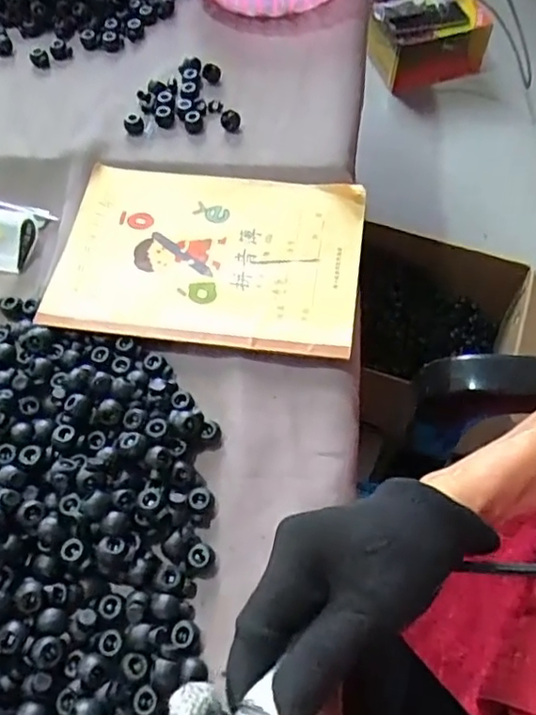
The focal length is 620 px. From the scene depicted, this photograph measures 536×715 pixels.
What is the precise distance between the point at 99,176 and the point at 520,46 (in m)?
1.148

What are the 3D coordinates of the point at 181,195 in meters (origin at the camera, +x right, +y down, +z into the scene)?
(-0.066, -0.123, 0.465)

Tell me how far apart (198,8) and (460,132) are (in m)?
0.884

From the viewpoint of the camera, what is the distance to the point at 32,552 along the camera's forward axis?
0.337 meters

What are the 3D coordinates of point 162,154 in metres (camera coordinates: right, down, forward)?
(-0.083, -0.160, 0.484)

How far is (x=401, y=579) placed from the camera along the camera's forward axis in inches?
10.53

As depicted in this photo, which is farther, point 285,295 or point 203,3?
point 203,3

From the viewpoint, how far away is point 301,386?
39.5 centimetres

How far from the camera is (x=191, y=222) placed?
45.4cm

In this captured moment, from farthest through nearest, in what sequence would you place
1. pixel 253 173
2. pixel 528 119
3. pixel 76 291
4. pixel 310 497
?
pixel 528 119 > pixel 253 173 > pixel 76 291 > pixel 310 497

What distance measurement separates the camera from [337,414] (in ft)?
1.256

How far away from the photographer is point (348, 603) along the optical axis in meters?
0.263

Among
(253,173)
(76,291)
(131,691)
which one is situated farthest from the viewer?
(253,173)

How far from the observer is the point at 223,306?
1.364 feet

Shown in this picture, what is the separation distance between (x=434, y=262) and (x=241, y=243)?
1.760ft

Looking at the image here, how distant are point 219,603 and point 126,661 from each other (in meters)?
0.053

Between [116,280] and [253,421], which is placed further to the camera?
[116,280]

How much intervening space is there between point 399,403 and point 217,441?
454mm

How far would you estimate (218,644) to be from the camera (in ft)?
1.061

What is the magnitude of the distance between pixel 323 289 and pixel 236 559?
0.597 feet

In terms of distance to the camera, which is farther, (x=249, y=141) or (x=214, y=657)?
(x=249, y=141)

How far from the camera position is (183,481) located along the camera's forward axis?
14.01 inches

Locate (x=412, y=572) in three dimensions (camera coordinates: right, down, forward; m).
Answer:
(0.062, 0.092, 0.270)
